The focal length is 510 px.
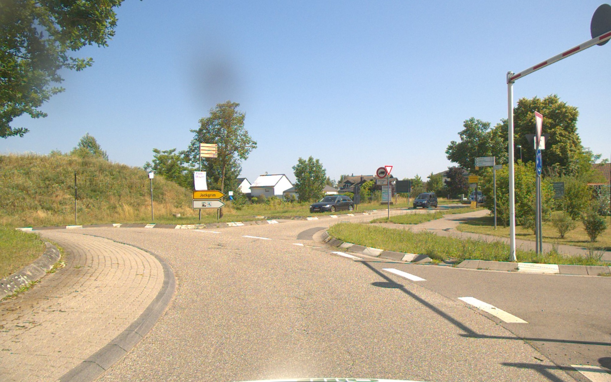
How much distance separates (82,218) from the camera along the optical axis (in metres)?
33.0

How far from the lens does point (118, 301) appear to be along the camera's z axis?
21.8 ft

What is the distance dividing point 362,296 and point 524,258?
226 inches

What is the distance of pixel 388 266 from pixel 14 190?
32021 mm

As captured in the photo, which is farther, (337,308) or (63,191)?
(63,191)

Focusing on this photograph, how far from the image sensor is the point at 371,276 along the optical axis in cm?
952

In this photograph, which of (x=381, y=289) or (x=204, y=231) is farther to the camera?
(x=204, y=231)

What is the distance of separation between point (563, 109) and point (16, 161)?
50.5 metres

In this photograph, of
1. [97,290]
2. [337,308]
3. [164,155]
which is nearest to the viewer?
[337,308]

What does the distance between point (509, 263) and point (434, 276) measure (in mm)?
2241

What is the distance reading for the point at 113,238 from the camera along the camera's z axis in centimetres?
1587

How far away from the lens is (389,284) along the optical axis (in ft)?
27.9

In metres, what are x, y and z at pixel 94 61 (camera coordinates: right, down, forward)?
(-2.95, -1.65, 7.02)

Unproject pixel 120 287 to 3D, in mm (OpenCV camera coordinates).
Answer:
(-2822, 1405, 7623)

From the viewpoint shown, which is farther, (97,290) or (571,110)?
(571,110)

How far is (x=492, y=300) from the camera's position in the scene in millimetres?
7346

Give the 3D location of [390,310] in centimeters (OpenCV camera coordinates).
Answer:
(105, 152, 670)

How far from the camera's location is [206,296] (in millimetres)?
7548

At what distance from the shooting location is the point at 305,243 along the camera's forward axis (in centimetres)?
1596

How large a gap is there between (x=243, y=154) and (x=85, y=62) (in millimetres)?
17842

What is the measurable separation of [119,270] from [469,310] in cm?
596

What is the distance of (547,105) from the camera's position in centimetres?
5570

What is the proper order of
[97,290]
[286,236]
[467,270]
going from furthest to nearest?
[286,236] → [467,270] → [97,290]
